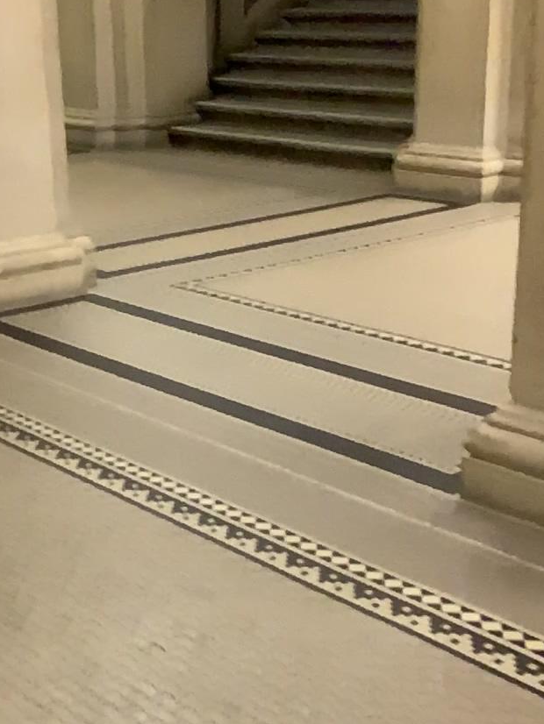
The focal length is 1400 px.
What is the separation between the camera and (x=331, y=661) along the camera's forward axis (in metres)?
3.07

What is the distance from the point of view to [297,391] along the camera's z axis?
4.91m

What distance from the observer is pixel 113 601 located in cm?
335

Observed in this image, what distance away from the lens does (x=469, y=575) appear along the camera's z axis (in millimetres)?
3484

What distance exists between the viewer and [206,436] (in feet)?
14.7

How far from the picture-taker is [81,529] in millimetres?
3788

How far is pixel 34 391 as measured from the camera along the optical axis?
16.2 ft
